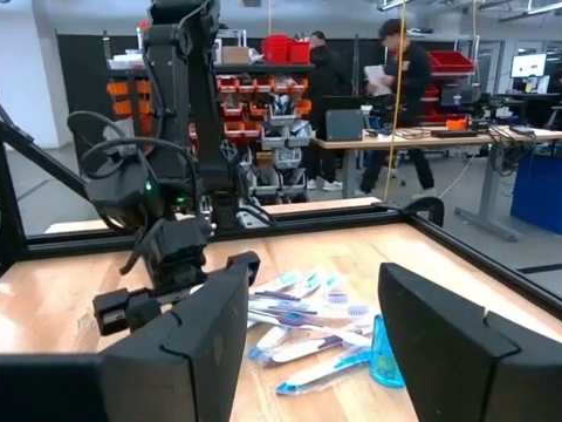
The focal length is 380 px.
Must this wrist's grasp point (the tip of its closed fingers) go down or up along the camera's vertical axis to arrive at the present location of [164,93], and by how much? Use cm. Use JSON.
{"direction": "up", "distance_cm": 16.6}

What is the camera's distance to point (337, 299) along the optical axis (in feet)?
1.574

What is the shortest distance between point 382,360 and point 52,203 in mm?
3711

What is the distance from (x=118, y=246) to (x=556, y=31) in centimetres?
617.1

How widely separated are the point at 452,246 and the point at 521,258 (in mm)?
2338

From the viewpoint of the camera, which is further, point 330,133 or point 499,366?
point 330,133

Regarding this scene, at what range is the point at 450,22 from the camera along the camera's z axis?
16.991 ft

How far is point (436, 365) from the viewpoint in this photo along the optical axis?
74 millimetres

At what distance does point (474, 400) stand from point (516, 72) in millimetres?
6000

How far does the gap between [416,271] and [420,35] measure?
5.397 m

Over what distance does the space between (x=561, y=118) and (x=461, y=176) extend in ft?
4.310

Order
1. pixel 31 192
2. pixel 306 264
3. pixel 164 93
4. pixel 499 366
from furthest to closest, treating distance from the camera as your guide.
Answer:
pixel 31 192
pixel 306 264
pixel 164 93
pixel 499 366

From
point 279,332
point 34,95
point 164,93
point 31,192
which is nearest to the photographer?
point 279,332

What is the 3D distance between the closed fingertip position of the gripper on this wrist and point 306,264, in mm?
500

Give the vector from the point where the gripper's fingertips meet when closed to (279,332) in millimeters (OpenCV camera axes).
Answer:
(-12, 118, 317)

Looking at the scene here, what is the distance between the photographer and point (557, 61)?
180.22 inches

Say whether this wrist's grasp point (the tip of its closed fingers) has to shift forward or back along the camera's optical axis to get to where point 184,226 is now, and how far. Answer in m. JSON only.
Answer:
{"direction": "forward", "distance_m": 0.270}

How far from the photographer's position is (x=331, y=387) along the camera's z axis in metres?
0.358

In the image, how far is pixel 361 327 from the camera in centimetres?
43.3

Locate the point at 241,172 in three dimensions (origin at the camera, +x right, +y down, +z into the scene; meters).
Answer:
(-0.072, -0.070, 0.694)

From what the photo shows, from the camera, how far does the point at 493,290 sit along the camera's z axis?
0.520m

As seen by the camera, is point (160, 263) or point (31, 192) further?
point (31, 192)

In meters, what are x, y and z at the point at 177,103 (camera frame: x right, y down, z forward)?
(-0.129, -0.133, 0.469)

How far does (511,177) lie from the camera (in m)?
3.531

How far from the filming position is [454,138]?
8.204ft

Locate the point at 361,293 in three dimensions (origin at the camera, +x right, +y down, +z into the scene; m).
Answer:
(0.109, 0.113, 0.518)

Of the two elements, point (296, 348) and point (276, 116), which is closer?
point (296, 348)
